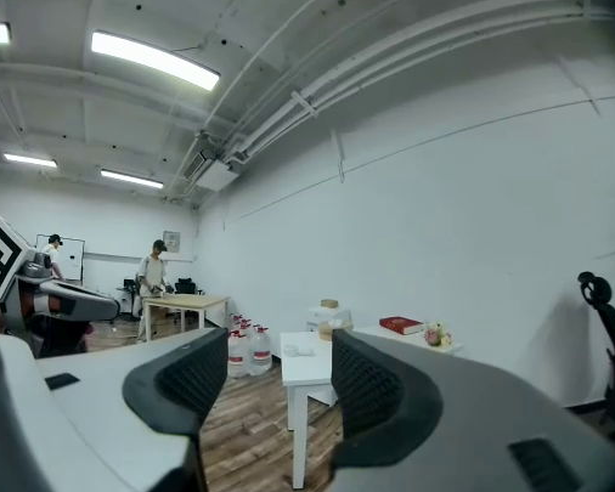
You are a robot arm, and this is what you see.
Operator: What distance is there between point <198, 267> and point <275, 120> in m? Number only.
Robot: 3.88
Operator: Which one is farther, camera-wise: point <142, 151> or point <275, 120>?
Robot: point <142, 151>
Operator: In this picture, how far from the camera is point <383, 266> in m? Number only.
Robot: 1.51
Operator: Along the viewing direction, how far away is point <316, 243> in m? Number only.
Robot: 1.97
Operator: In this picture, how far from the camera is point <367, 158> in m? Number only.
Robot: 1.68
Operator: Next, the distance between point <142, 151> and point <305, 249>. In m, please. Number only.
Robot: 3.54
